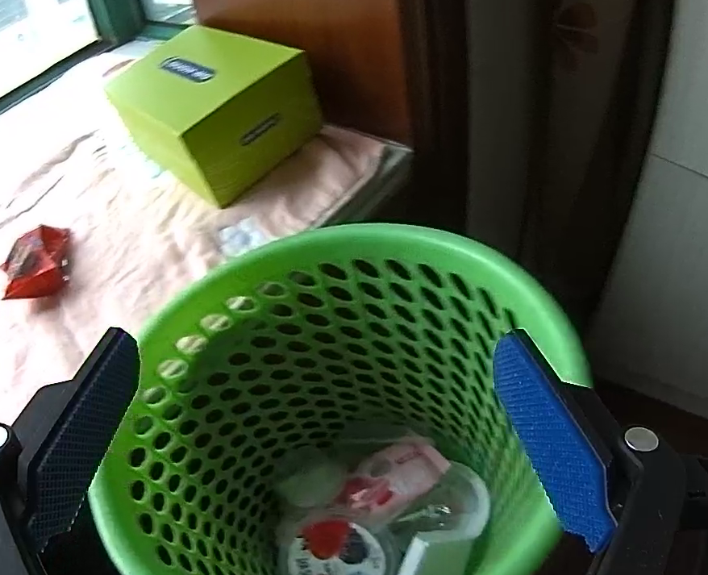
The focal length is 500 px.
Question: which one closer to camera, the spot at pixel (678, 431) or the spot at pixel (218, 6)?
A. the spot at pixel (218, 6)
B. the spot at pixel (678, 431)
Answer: A

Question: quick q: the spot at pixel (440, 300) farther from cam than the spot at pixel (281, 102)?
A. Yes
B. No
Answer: B

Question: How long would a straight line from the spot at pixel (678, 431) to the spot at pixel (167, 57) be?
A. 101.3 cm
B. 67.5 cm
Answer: A

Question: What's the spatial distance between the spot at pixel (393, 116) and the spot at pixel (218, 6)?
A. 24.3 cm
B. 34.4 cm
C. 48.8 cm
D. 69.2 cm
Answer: A

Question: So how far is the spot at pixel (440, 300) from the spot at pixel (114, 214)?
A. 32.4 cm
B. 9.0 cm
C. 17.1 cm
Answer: A

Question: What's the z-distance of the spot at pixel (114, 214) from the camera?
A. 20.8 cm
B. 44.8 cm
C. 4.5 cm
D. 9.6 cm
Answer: B

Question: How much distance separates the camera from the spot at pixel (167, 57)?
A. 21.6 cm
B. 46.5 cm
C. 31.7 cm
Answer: B

